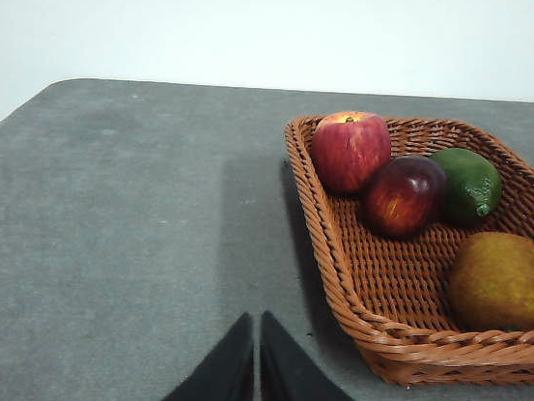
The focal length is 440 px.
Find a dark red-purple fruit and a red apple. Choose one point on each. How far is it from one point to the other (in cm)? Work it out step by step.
Dark red-purple fruit: at (403, 194), depth: about 32.1 cm
Red apple: at (350, 149), depth: about 36.4 cm
Offset in the image plane: about 5.0 cm
Depth offset = 36.4 - 32.1 = 4.3 cm
Total distance = sqrt(offset in the image plane^2 + depth offset^2) = sqrt(5.0^2 + 4.3^2) = 6.6 cm
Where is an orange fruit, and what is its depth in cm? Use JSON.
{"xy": [504, 280], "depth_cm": 24.9}
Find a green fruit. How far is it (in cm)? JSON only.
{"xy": [467, 184], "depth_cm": 34.5}
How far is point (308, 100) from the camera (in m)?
0.68
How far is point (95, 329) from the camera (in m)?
0.27
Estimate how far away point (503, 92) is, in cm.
73.9
